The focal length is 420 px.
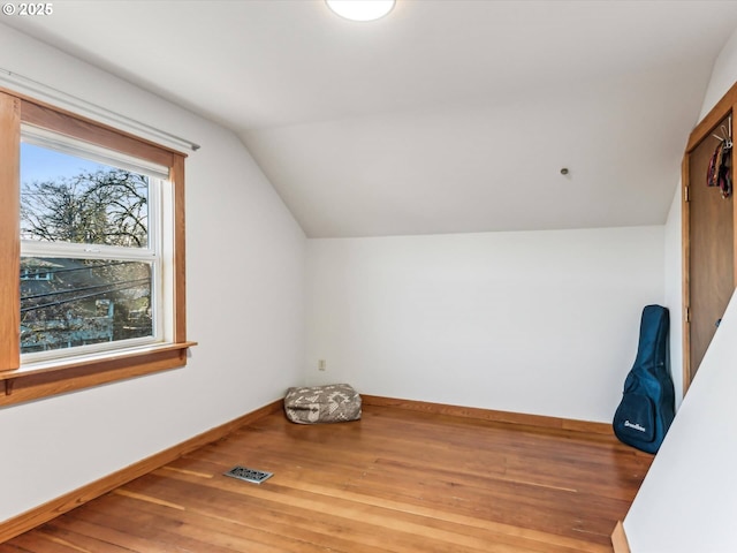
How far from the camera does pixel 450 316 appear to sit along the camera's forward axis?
3.69m

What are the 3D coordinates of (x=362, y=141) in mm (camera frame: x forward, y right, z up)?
(3057, -46, 990)

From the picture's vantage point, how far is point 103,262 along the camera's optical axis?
242 centimetres

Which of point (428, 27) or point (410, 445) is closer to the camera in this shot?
point (428, 27)

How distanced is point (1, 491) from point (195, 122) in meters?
2.32

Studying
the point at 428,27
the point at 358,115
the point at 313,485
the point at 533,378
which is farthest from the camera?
the point at 533,378

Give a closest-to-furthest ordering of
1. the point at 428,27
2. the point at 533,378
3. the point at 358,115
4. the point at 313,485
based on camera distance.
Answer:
the point at 428,27, the point at 313,485, the point at 358,115, the point at 533,378

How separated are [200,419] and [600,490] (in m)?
2.55

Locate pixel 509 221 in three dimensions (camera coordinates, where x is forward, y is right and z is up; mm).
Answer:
(3432, 1159, 449)

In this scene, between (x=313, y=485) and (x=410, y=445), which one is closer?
(x=313, y=485)

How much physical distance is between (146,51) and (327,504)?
8.11 ft

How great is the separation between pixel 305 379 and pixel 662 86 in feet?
11.8

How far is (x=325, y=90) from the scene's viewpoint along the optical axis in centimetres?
248

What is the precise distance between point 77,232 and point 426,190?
92.6 inches

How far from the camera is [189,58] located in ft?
6.99

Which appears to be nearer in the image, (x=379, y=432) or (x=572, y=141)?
(x=572, y=141)

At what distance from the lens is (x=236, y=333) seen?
327cm

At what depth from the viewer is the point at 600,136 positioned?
8.70 feet

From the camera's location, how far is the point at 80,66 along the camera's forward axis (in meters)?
2.20

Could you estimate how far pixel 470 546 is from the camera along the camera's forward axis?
5.98ft

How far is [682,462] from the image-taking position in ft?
5.02

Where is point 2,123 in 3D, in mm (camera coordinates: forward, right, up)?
(1879, -1645, 686)

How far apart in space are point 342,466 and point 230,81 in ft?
7.87
